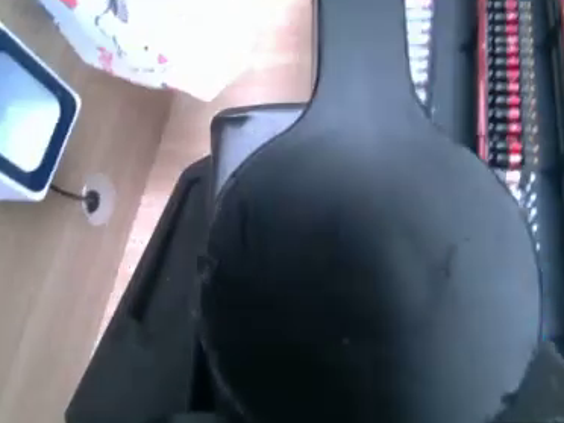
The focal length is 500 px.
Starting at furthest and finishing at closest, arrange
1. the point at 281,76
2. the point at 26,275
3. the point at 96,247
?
the point at 281,76
the point at 96,247
the point at 26,275

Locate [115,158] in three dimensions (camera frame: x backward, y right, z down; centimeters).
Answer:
(-55.5, -19.1, -6.1)

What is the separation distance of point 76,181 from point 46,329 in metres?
0.149

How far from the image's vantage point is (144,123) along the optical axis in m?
0.606

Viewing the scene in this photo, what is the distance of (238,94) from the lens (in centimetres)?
65.9

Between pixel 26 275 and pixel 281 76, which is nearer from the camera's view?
pixel 26 275

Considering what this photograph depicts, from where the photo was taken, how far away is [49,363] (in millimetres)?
474

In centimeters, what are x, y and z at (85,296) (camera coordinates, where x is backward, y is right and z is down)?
(-52.1, -21.2, 9.1)

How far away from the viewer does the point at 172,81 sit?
1.459 feet

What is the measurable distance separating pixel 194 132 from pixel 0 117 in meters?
0.338

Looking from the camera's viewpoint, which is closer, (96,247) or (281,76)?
(96,247)

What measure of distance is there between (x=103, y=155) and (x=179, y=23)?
0.164 meters

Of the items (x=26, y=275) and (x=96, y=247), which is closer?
(x=26, y=275)

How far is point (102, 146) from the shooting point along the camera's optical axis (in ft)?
1.737

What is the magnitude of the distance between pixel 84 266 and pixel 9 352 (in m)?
0.118

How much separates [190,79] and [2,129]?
0.616 ft

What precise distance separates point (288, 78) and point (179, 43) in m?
0.187

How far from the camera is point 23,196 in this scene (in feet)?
1.104

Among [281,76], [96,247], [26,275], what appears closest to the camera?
[26,275]

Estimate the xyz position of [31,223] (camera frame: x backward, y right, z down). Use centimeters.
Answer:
(-43.1, -22.7, 1.1)

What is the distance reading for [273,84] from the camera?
649mm

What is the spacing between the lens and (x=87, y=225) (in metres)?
0.514

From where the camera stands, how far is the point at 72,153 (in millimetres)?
478
